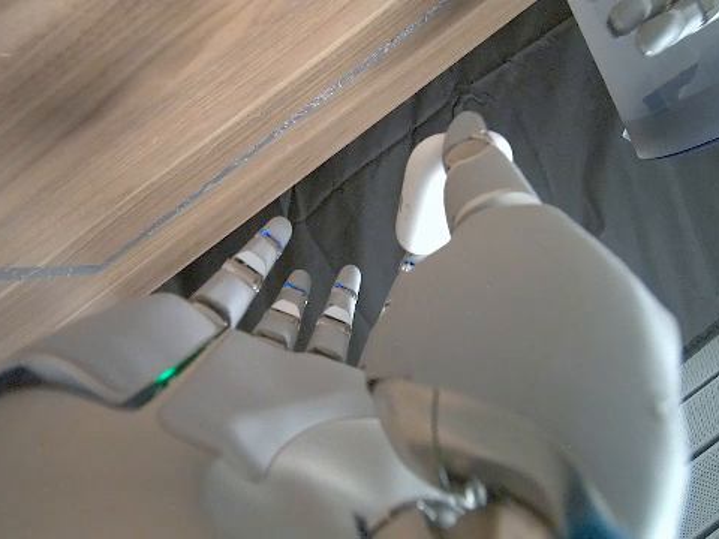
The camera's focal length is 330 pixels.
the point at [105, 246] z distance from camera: 13.8 inches
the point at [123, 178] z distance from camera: 10.8 inches
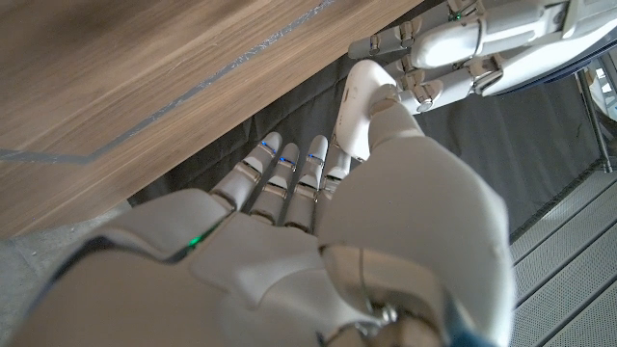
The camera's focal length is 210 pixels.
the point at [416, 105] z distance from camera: 7.1 inches
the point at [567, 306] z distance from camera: 46.2 inches
